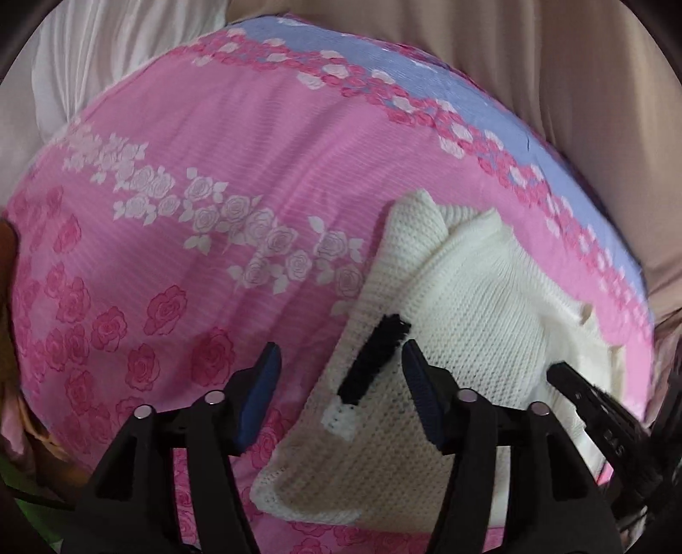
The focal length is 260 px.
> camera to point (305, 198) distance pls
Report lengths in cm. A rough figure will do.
Close to 18 cm.
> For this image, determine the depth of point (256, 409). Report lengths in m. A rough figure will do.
Estimated at 0.08 m.
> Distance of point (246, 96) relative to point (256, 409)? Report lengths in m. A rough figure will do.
It comes to 0.27 m.
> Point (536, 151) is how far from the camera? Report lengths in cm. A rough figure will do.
About 34 cm from the camera.
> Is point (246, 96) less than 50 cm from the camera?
Yep.
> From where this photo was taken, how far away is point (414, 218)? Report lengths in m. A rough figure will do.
Close to 0.17 m.
